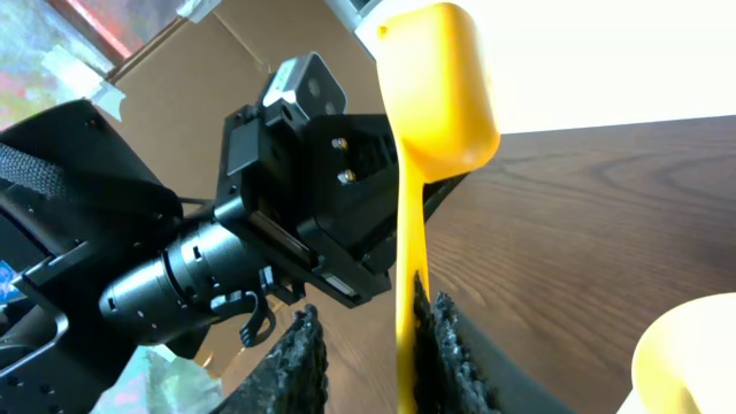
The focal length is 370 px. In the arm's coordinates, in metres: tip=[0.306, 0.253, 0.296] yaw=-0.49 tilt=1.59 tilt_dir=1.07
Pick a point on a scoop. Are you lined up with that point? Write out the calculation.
Scoop: pixel (435, 82)
Where the gripper would land if it went straight down: below the image
Gap right in the image ≈ 0.051 m
Gap up in the image ≈ 0.038 m
Image right, in the arm's axes = (cos(yaw), sin(yaw)) = (cos(-0.49), sin(-0.49)) = (0.882, -0.471)
Image up, in the arm's axes = (-sin(yaw), cos(yaw)) = (0.471, 0.882)
Move = gap right * image right + gap up * image up = 0.051 * (0.882, -0.471) + 0.038 * (0.471, 0.882) = (0.063, 0.009) m
Target = tip + move = (0.306, 0.253) + (0.063, 0.009) = (0.369, 0.262) m
Length of the move = sqrt(0.063^2 + 0.009^2) = 0.064 m
Lined up (within 0.02 m)? 0.064 >= 0.02, so no
